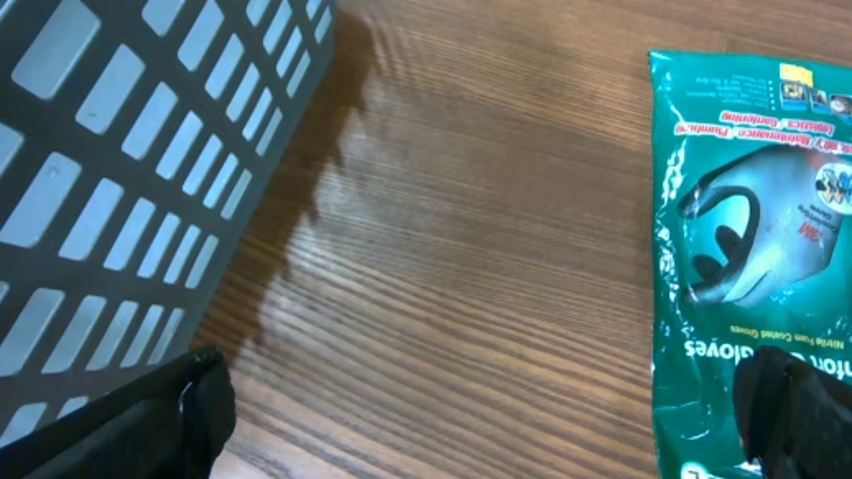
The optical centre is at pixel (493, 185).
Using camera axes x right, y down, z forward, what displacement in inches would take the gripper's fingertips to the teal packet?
(6.1, -0.1, 8.0)
